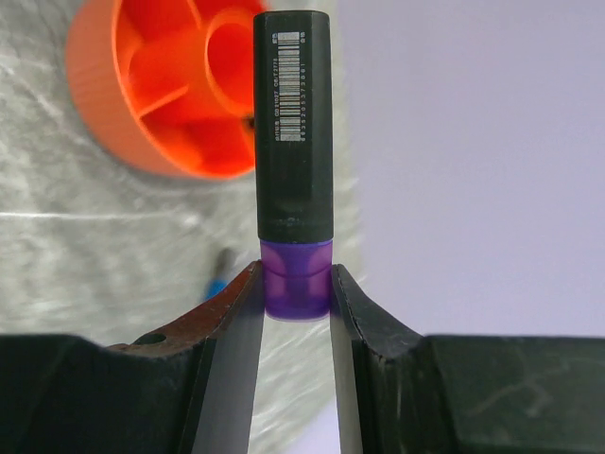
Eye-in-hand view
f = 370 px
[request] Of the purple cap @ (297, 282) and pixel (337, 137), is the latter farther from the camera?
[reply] Yes
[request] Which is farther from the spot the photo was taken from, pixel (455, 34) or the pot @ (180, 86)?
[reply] Pixel (455, 34)
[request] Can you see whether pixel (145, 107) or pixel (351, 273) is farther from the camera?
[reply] Pixel (351, 273)
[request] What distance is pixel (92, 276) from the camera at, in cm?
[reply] 30.1 cm
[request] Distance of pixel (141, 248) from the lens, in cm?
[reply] 33.0 cm
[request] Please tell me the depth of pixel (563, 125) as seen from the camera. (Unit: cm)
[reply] 37.5 cm
